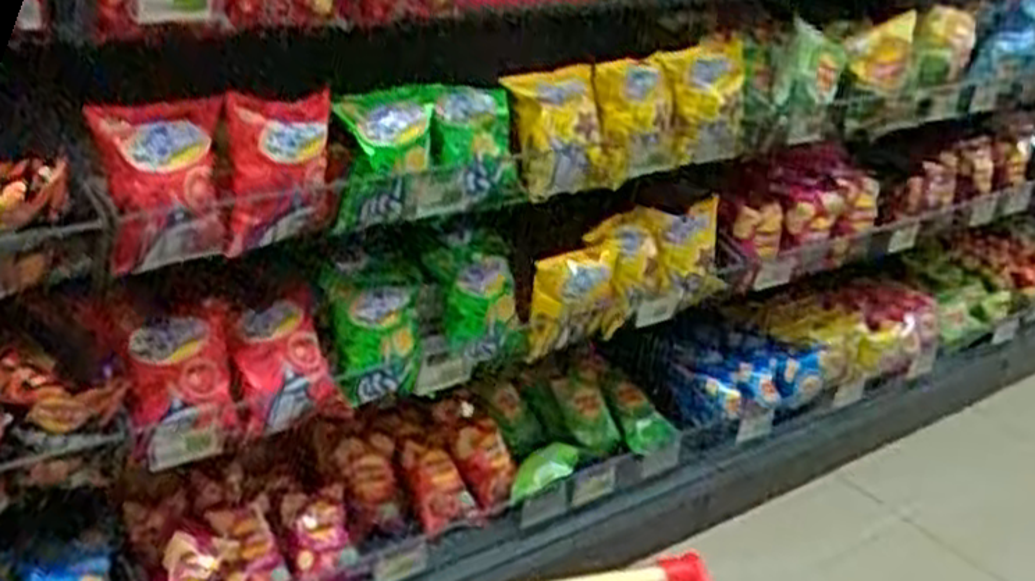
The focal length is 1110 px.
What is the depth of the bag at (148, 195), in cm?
136.3
